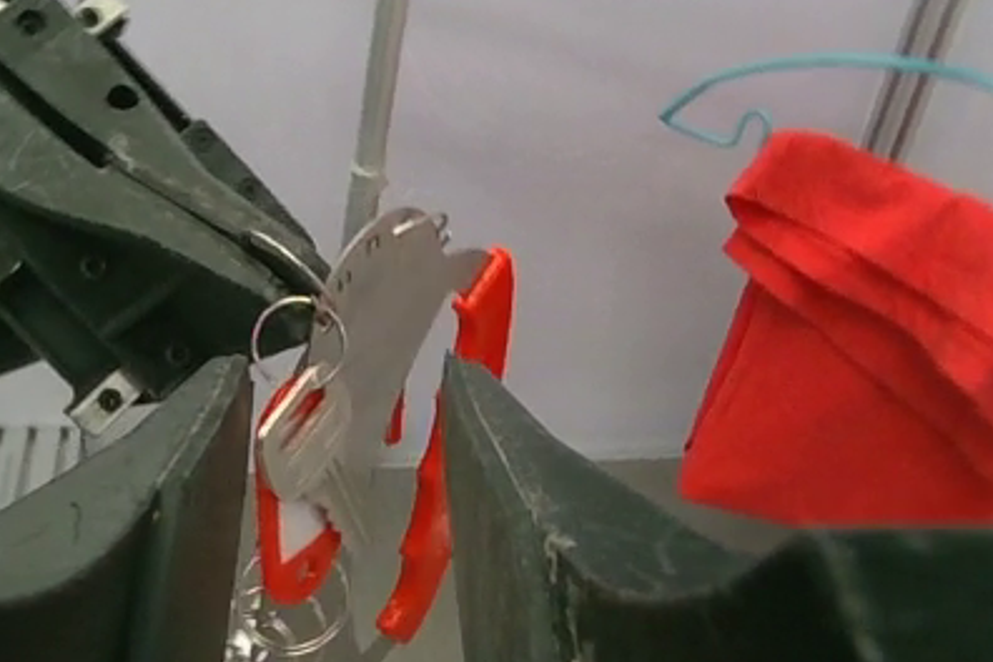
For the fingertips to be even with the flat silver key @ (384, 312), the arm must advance 3.6 cm.
